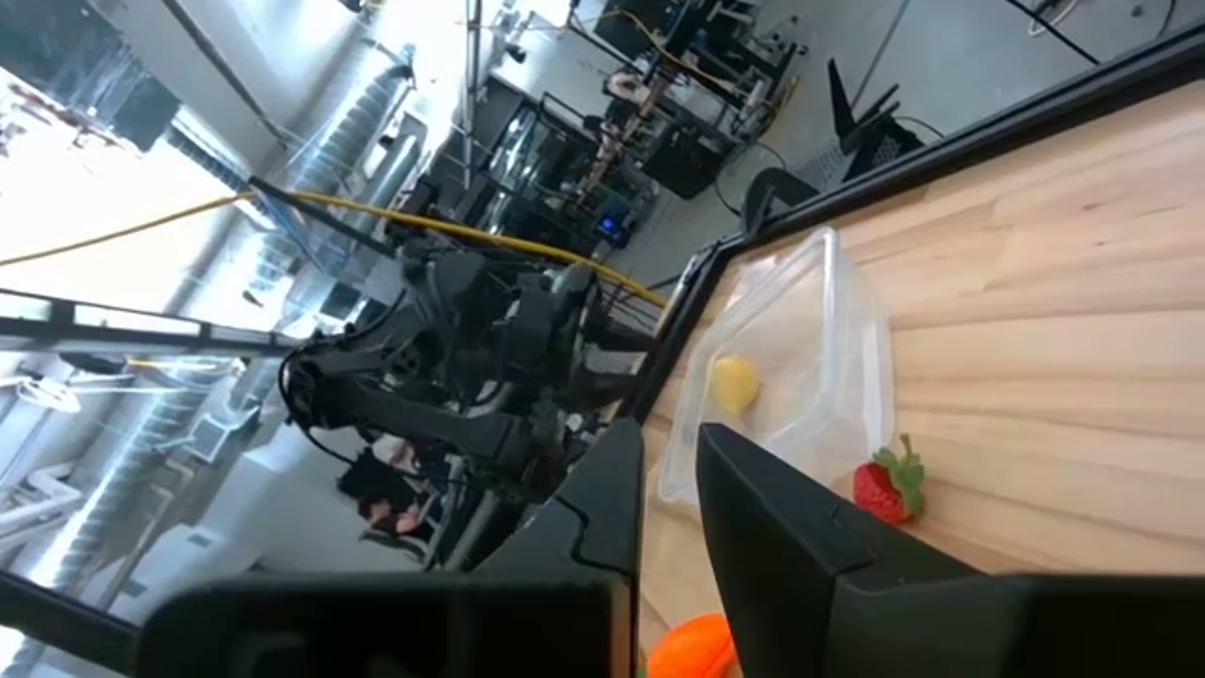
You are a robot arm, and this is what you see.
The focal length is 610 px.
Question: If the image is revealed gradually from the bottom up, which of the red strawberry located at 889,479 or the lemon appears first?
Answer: the red strawberry

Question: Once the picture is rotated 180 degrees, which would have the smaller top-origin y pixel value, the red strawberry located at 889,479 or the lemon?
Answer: the red strawberry

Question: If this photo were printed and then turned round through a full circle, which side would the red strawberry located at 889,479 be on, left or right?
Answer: right

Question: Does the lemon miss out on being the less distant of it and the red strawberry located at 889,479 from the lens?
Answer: yes

